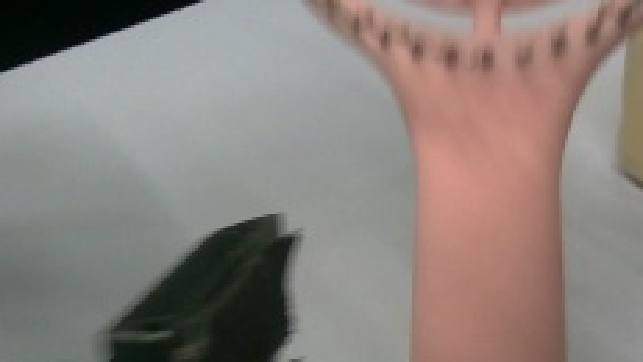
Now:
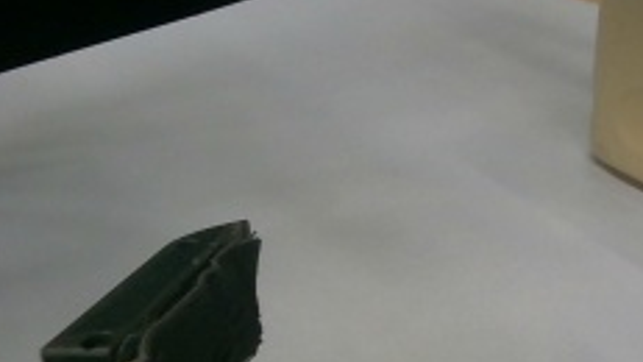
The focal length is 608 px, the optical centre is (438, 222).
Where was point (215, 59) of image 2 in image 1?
[206, 61]
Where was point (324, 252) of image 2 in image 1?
[339, 287]
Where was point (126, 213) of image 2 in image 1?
[122, 245]
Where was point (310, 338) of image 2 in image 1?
out of view
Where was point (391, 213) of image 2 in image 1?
[408, 239]
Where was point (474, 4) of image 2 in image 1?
out of view
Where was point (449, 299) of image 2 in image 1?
hidden
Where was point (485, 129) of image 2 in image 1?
hidden
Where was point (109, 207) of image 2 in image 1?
[104, 239]
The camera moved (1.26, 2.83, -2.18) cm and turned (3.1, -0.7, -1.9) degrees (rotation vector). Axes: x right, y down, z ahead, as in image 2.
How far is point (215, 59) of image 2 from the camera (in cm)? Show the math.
Same point in image 1: (206, 61)
Lens distortion: small
With the camera's turn undone = (206, 61) rotated by (-3.1, 0.7, 1.9) degrees = (222, 89)
Disparity in y = 89 - 59 = 30 px
Pixels from centre = 89 - 222 = -133 px
Depth = (focal length * move down - pixels from centre * move ahead) / disparity = (608 * 2.83 - (-133) * (-2.18)) / 30 = (1720.64 - 289.94) / 30 = 1430.7 / 30 = 47.7 cm
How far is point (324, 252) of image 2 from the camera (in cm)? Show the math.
Same point in image 1: (339, 287)
Lens distortion: small
With the camera's turn undone = (339, 287) rotated by (-3.1, 0.7, 1.9) degrees = (343, 317)
Disparity in y = 317 - 252 = 65 px
Pixels from centre = 317 - 222 = 95 px
Depth = (focal length * move down - pixels from centre * move ahead) / disparity = (608 * 2.83 - 95 * (-2.18)) / 65 = (1720.64 - (-207.1)) / 65 = 1927.74 / 65 = 29.7 cm
